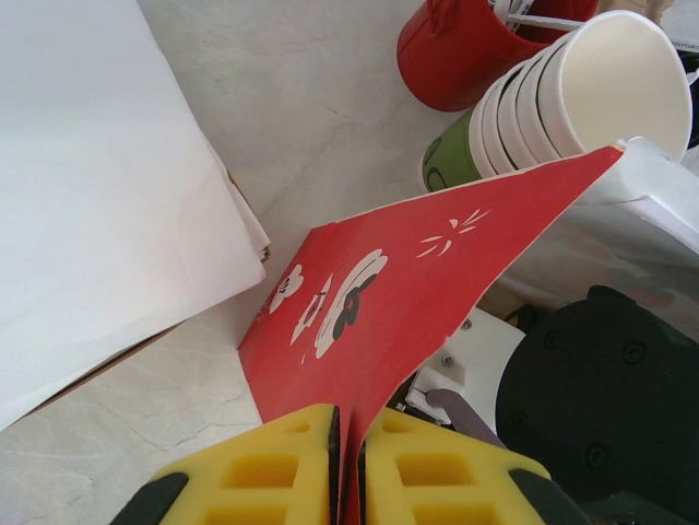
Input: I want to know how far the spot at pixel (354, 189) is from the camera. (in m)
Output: Roughly 0.350 m.
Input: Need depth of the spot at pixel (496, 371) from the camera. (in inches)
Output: The camera is 7.7 in from the spot at pixel (496, 371).
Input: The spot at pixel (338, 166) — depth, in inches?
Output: 13.6 in or so.
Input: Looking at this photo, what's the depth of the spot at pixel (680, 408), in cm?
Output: Looks like 9.5 cm.
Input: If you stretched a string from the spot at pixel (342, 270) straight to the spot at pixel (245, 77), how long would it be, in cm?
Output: approx 22.0 cm
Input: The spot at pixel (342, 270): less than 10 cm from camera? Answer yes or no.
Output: No
